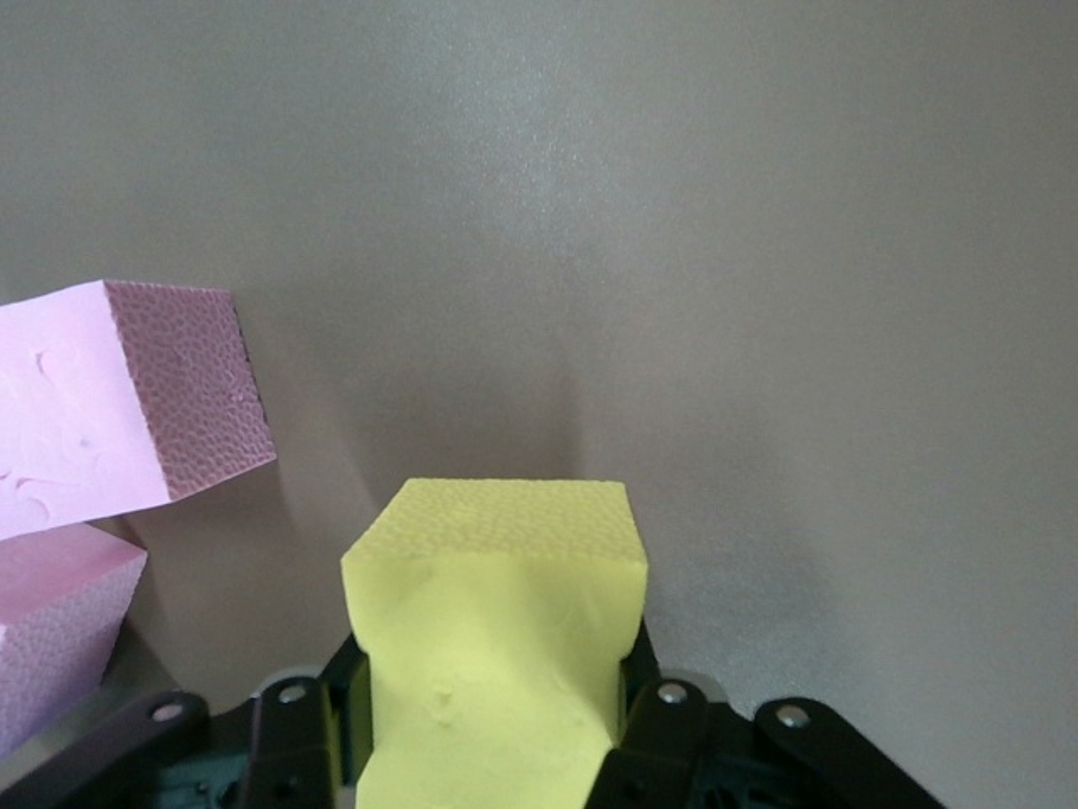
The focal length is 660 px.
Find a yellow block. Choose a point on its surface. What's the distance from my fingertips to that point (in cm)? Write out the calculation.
Where the fingertips would meet: at (503, 658), depth ≈ 16.4 cm
Yellow block: at (496, 590), depth ≈ 12.2 cm
Forward = object depth - fingertip depth = 12.2 - 16.4 = -4.2 cm
Right of the fingertips ≈ 0.1 cm
Down from the fingertips ≈ -2.9 cm
Total distance = sqrt(forward^2 + right^2 + down^2) = sqrt((-4.2)^2 + 0.1^2 + (-2.9)^2) = 5.1 cm
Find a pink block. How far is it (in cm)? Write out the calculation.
Pixel: (132, 408)
Edge pixels: (93, 282), (140, 508)
Size in pixels = sqrt((140 - 93)^2 + (508 - 282)^2) = 231 px
Real size ≈ 5.9 cm
Distance from the camera = focal length * real size / size in pixels = 660 * 5.9 / 231 = 16.9 cm
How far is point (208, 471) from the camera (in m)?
0.189
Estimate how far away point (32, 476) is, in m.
0.171
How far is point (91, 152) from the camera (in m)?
0.217
